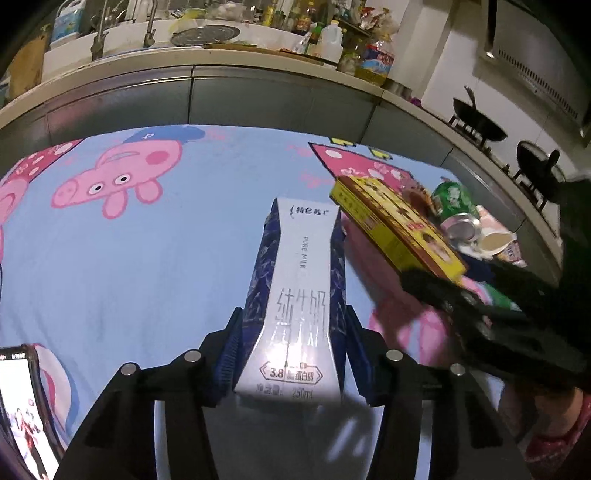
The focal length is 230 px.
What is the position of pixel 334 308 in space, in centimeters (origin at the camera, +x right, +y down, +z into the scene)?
(2.1, 2.7, 10.7)

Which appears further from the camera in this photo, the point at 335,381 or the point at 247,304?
the point at 247,304

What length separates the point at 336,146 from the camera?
352 mm

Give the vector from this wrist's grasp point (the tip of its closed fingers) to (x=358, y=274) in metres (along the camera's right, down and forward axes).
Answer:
(0.058, -0.017, 0.060)

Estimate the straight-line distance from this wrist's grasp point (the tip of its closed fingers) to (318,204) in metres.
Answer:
0.075

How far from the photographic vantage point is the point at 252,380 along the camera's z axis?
8.4cm

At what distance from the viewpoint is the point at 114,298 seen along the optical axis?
120 mm

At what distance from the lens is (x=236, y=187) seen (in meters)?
0.220

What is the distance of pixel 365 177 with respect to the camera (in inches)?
11.94

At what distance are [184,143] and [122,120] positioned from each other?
31.3cm

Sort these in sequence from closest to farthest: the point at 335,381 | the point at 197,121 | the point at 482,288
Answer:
the point at 335,381
the point at 482,288
the point at 197,121

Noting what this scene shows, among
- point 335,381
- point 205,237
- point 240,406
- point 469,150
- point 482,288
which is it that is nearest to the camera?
point 335,381

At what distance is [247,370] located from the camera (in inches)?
3.40

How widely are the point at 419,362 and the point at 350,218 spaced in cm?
13.7

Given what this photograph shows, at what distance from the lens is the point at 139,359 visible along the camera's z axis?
105 millimetres

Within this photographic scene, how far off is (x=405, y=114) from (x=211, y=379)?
99.3 centimetres

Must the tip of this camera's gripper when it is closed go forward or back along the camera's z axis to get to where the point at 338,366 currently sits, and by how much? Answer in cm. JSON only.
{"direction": "back", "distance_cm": 4.0}

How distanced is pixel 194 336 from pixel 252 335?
5.4cm

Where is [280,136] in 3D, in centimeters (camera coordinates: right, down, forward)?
(-1.9, -18.8, 32.7)

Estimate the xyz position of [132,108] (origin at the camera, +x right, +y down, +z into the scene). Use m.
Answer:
(-0.369, -0.336, 0.341)

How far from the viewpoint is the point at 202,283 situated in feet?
0.488

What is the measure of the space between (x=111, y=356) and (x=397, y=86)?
142.1 cm

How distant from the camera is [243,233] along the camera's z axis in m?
0.185

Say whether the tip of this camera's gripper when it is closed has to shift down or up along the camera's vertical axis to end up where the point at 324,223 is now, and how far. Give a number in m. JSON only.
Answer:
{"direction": "up", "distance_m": 0.054}

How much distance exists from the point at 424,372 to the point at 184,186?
0.775 ft

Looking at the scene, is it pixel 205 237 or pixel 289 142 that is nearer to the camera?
pixel 205 237
